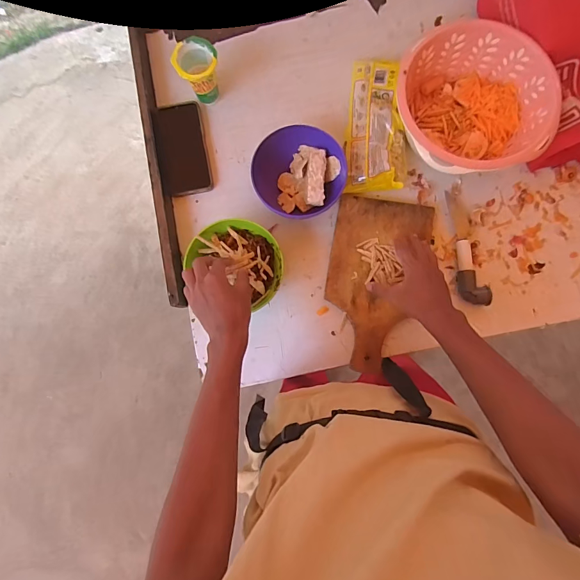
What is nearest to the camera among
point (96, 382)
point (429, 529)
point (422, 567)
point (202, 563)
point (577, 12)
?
point (422, 567)

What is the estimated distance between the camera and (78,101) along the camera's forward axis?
1.545 metres

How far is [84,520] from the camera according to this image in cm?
132.9

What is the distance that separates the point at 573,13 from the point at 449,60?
0.175 m

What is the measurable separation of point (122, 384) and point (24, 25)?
5.885 ft

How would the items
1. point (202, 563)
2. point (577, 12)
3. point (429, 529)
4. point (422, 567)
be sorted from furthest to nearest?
point (577, 12) > point (202, 563) > point (429, 529) > point (422, 567)

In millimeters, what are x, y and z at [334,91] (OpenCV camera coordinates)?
(82, -367, 679)

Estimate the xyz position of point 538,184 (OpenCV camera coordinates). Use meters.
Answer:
(0.441, -0.187, 0.653)

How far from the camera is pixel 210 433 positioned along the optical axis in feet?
1.257

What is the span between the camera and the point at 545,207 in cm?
64.8

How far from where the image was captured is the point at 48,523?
1316mm

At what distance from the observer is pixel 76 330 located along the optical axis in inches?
55.87

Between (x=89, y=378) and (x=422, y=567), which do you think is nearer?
(x=422, y=567)

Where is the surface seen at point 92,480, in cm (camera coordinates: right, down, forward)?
(-72.3, 69.8, 134.6)

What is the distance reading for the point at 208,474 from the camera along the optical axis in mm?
358

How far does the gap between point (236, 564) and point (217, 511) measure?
0.106 m

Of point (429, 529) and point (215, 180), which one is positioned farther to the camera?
point (215, 180)

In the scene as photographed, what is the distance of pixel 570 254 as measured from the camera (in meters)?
0.637

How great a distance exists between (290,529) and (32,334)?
1.543m

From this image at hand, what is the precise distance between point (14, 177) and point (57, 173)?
0.596ft

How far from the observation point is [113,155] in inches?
57.94

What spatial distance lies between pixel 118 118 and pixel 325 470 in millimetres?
1644

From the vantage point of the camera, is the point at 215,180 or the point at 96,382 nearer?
the point at 215,180
